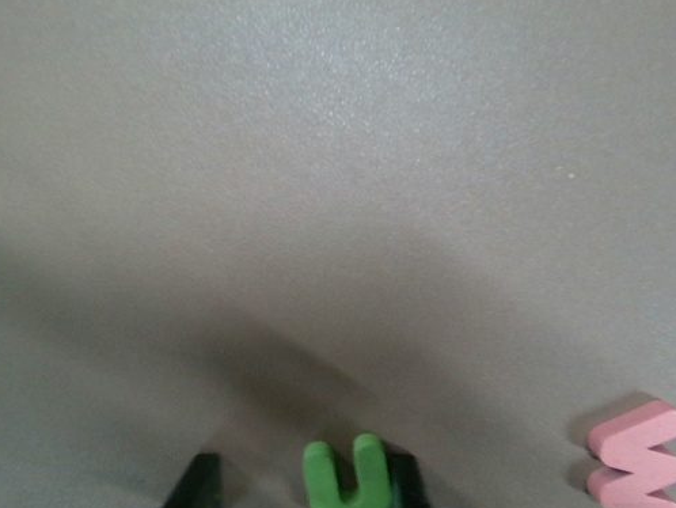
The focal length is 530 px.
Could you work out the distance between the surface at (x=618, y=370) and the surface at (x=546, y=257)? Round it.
The distance from the surface at (x=618, y=370) to the surface at (x=546, y=257) is 4 cm.

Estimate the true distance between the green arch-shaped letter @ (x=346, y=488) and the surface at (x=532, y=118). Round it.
The real-world distance between the green arch-shaped letter @ (x=346, y=488) and the surface at (x=532, y=118) is approximately 11 cm.

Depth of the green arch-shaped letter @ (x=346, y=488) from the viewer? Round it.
From the viewpoint of this photo, the green arch-shaped letter @ (x=346, y=488) is 15 cm away.

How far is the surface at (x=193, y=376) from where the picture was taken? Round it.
Along the camera's viewing axis, the surface at (x=193, y=376) is 15 cm out.

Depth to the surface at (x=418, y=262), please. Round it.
Looking through the camera, the surface at (x=418, y=262) is about 14 cm away.

